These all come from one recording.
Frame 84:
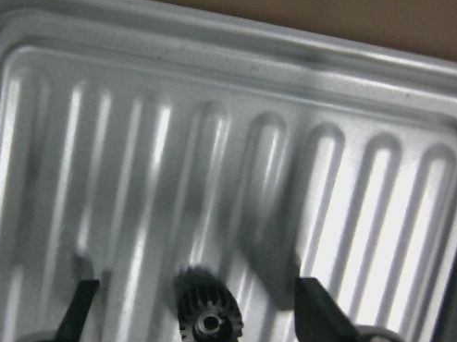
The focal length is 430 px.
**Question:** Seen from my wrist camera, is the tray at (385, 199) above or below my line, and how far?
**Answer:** Up: 3.8cm.

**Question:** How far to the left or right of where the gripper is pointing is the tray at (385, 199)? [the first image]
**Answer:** Right: 6.6cm.

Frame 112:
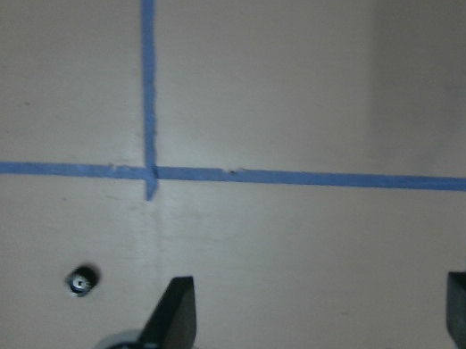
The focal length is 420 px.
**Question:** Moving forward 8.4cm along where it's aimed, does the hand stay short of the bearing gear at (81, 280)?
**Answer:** Yep.

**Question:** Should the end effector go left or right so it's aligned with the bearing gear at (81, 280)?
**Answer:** Left.

